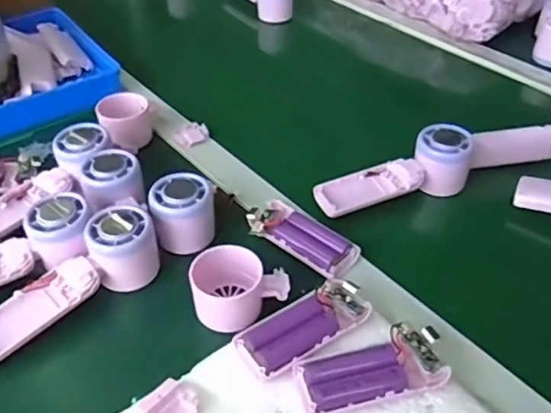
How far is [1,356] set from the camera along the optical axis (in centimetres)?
43.0

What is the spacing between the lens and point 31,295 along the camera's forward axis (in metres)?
0.463

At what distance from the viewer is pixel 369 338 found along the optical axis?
43.0 centimetres

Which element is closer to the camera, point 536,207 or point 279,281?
point 279,281

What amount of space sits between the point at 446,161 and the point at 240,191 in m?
0.206

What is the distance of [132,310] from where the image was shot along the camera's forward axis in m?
0.506

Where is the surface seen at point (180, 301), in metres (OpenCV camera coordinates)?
(-0.085, 0.085, 0.508)

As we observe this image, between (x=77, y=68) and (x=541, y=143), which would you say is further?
(x=77, y=68)

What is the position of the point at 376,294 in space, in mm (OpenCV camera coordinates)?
(84, 73, 472)

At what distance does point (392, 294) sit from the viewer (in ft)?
1.576

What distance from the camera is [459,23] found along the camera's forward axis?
0.801 meters

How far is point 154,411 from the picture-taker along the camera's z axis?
38.5cm

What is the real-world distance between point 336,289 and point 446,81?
55.6cm

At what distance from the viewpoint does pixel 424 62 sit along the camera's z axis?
89.2 centimetres

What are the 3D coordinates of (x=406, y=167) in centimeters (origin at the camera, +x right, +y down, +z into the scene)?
(13.1, -3.8, 56.8)

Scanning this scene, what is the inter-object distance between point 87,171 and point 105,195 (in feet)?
0.094

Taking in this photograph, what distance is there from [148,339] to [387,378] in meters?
0.223

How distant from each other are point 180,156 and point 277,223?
174mm

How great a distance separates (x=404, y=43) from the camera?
90.5cm

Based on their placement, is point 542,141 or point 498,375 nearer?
point 498,375

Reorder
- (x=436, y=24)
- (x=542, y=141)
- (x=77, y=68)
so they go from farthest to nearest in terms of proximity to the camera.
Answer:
(x=436, y=24) → (x=77, y=68) → (x=542, y=141)

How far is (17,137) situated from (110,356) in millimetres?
303

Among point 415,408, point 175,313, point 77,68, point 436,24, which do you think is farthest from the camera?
point 436,24
